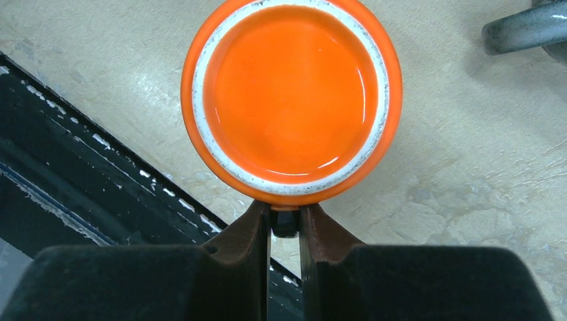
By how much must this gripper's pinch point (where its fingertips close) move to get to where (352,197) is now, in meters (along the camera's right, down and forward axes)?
(0.045, 0.007, 0.049)

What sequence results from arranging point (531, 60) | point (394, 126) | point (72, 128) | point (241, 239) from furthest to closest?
point (72, 128), point (531, 60), point (394, 126), point (241, 239)

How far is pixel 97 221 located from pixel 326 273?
8.52 inches

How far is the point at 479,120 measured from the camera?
0.182 m

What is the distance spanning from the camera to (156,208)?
0.204m

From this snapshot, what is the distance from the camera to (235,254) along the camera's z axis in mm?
70

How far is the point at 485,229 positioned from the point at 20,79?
0.328m

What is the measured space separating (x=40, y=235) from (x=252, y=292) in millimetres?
229

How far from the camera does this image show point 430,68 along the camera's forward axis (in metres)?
0.176

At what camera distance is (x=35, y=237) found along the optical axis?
0.209 metres

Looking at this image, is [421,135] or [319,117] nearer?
[319,117]

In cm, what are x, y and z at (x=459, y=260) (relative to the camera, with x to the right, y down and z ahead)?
(2.0, 1.1, 3.3)

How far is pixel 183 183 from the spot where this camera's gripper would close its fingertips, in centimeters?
8.9

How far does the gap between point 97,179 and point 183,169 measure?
6.1cm

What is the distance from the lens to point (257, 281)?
0.068m

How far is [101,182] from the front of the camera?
0.201 m

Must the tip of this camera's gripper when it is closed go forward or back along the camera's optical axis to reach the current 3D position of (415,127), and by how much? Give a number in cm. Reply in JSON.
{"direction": "forward", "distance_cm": 3.6}

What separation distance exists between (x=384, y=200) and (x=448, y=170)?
46mm

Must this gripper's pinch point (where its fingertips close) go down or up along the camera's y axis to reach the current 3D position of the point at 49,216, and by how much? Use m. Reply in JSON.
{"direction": "down", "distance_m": 0.021}

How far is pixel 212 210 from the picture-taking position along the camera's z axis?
206mm

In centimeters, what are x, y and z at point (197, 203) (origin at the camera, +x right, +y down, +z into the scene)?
(-6.5, 2.7, 20.5)

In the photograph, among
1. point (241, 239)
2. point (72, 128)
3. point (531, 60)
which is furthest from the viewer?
point (72, 128)

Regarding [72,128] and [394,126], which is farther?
[72,128]

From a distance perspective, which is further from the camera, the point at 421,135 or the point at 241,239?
the point at 421,135

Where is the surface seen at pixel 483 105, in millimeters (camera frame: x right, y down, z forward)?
(122, -38, 180)

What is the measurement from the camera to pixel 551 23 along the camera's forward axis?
0.380ft

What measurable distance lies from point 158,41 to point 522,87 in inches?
8.95
